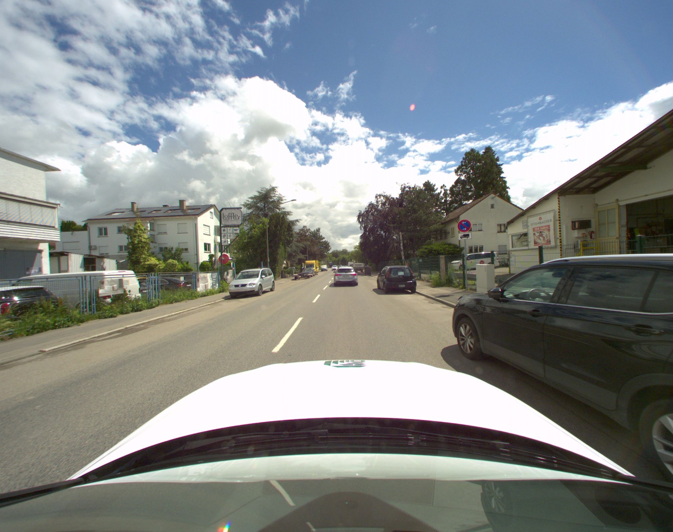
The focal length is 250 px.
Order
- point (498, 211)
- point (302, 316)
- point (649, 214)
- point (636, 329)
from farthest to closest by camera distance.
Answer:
point (498, 211), point (649, 214), point (302, 316), point (636, 329)

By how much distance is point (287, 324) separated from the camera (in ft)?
21.6

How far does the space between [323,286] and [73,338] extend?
13406mm

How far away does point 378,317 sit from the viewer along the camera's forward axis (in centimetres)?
719

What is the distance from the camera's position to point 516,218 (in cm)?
1882

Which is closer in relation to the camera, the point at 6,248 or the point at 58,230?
the point at 6,248

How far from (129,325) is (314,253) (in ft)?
188

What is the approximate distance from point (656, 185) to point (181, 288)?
24781 mm

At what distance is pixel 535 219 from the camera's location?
1697 cm

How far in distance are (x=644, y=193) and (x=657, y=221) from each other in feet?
14.4

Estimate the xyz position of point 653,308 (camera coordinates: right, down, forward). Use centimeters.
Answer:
(228, 32, 184)

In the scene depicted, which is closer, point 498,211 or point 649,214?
point 649,214

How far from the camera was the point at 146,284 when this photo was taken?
1126cm

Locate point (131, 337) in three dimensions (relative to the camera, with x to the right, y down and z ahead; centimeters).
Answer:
(-521, 179, 625)

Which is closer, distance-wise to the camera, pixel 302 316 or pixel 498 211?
pixel 302 316

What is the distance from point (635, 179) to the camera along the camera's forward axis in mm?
12973

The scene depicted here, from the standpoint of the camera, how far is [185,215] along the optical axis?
3689 cm

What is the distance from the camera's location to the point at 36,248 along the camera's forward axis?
17.0 m

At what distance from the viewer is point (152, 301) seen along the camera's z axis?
37.4ft

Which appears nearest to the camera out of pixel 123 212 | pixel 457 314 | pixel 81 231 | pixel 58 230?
pixel 457 314

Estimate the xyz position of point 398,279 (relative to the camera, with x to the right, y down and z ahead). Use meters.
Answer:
(2.96, 0.75, 13.05)

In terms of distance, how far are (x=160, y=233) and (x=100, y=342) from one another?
37682 mm

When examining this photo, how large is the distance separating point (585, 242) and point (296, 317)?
17295 mm
